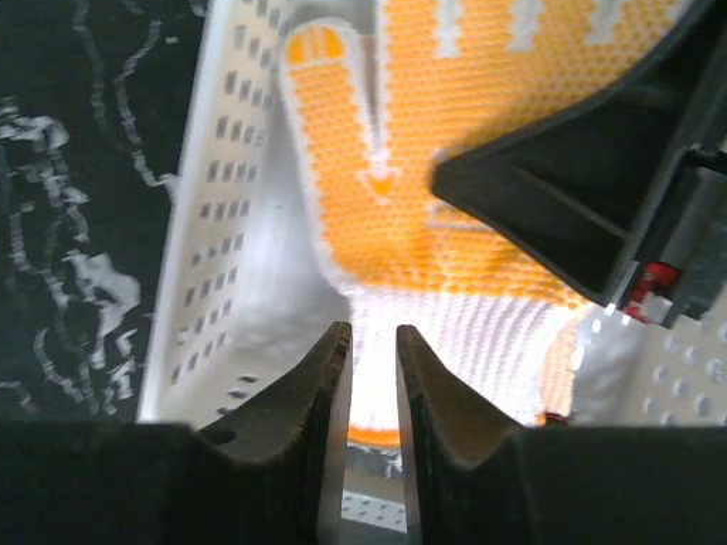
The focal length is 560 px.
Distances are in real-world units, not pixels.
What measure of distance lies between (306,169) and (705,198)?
0.451ft

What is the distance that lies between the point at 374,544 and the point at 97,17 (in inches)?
11.32

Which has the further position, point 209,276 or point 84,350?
point 84,350

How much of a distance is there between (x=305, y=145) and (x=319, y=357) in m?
0.122

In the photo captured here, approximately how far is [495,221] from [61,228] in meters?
0.204

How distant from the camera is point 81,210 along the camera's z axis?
26.5 cm

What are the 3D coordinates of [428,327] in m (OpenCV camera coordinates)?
(0.025, 0.021, 0.211)

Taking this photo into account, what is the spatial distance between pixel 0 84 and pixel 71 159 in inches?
1.82

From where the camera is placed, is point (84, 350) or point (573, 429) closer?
point (573, 429)

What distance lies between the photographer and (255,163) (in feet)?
0.765

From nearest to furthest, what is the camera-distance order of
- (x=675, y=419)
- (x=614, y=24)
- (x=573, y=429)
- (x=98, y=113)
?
(x=573, y=429), (x=614, y=24), (x=675, y=419), (x=98, y=113)

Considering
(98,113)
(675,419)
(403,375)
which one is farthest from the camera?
(98,113)

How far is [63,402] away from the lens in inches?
11.10

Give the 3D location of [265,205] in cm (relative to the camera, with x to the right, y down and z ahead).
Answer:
(-4.4, -3.0, 25.0)

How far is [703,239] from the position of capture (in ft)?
0.456

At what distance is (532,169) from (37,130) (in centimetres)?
22.5

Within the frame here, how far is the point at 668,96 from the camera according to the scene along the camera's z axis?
141 millimetres

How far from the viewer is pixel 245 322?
264 millimetres

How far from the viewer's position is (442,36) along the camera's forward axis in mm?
204

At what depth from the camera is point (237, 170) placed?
0.697 ft

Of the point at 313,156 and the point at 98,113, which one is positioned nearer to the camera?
the point at 313,156

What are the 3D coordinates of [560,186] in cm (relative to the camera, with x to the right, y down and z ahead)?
(6.3, -2.8, 17.5)

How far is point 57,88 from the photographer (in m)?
0.256
